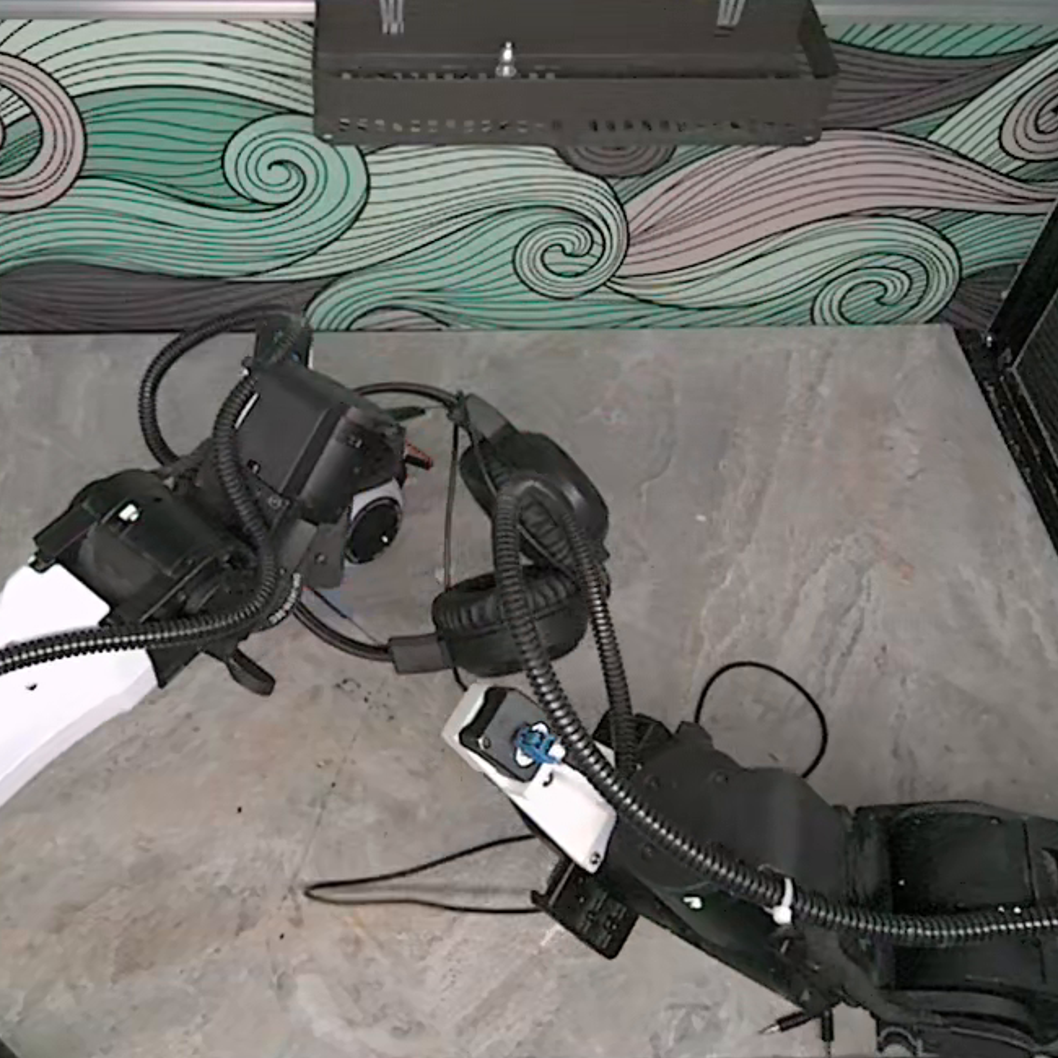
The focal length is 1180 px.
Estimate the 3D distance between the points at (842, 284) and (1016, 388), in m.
0.227
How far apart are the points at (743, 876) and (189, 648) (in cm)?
24.3
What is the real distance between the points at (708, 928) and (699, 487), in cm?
71.7
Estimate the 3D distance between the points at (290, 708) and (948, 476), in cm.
67.3
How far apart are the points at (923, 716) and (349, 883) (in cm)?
48.3
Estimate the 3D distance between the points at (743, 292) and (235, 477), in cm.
85.7
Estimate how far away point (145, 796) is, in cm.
92.0
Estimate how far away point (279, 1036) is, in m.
0.810
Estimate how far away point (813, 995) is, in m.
0.475
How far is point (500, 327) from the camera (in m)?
1.295
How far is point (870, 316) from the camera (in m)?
1.282
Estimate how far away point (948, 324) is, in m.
1.282
